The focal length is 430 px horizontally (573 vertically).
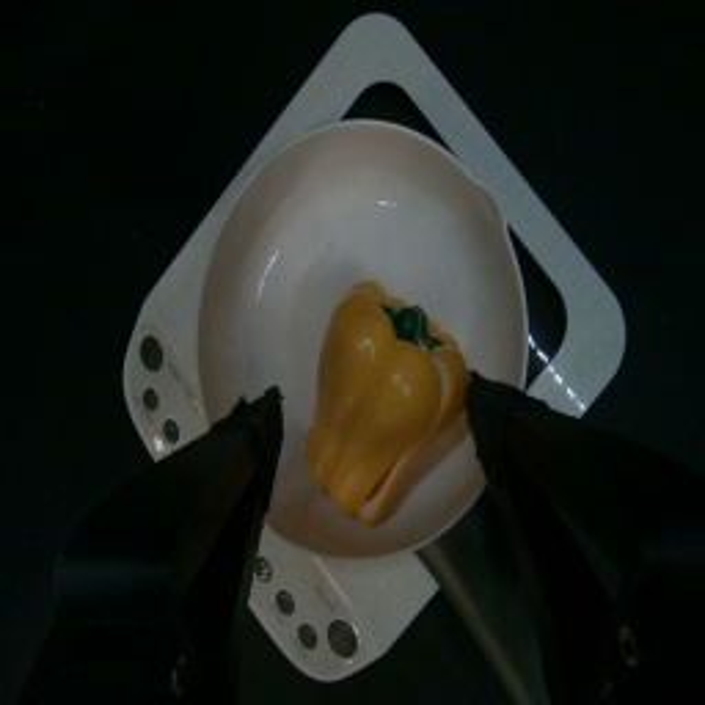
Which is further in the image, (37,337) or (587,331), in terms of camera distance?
(37,337)

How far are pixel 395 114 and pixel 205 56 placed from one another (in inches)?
4.19

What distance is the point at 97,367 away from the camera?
0.23 meters

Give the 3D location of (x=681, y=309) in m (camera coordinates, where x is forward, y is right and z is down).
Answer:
(0.192, 0.147, -0.014)

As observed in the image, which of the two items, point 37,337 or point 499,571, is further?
point 37,337

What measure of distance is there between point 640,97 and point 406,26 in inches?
4.39

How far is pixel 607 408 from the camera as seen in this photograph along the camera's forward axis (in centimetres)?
19.3

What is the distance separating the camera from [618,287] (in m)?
0.20

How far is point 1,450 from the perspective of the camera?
23.3 cm

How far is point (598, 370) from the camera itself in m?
0.18

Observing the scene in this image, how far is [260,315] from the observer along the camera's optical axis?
194 millimetres

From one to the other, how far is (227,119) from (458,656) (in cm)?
22.9

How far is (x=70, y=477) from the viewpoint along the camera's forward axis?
227mm

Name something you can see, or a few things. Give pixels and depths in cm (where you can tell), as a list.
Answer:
- orange-yellow pepper (386, 400)
- white pan (318, 235): 19.3 cm

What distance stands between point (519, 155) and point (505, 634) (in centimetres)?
16.1

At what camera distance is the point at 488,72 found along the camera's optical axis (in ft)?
0.67

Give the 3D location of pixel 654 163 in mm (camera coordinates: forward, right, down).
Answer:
(195, 137, -64)
